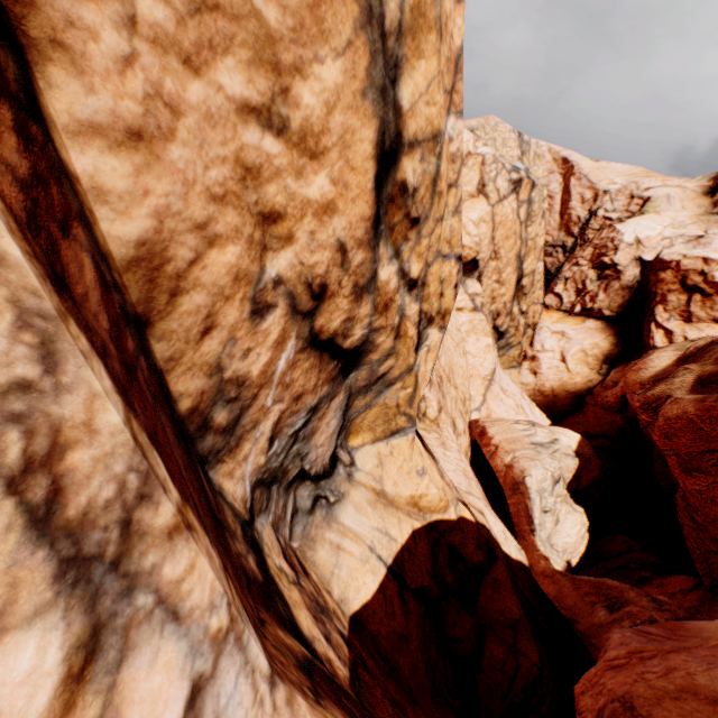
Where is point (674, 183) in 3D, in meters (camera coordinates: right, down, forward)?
(34.36, -19.10, 39.06)

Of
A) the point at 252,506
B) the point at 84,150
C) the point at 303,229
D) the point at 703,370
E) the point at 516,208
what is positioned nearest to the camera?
the point at 84,150

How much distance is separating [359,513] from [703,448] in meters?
14.8

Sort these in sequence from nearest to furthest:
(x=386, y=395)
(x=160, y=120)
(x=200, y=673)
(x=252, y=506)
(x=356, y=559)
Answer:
(x=200, y=673)
(x=160, y=120)
(x=252, y=506)
(x=356, y=559)
(x=386, y=395)

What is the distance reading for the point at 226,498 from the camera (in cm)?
596

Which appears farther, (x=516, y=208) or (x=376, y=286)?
(x=516, y=208)

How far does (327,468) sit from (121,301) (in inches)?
298

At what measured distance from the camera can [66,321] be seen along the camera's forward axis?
2.19m

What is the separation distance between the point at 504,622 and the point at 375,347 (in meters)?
8.92

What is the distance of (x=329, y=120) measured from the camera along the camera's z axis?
5309 millimetres

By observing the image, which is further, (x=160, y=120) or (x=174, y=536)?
(x=160, y=120)

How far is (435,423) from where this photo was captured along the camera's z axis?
16.0m

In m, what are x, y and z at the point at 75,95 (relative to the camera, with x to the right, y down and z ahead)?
(-2.23, -2.07, 2.82)

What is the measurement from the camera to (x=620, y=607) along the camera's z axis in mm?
10969

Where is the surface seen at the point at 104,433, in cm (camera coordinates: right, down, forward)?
(-156, 46, 221)

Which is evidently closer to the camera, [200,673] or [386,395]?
[200,673]

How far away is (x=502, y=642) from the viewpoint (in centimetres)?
1007

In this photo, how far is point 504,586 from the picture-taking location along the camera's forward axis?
11062mm

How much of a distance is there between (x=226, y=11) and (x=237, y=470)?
20.7ft

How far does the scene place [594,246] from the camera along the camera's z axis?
3675 centimetres

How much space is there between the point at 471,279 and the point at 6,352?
2703 centimetres

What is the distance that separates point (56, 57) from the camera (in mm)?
2658

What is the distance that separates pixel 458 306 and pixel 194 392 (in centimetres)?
2252
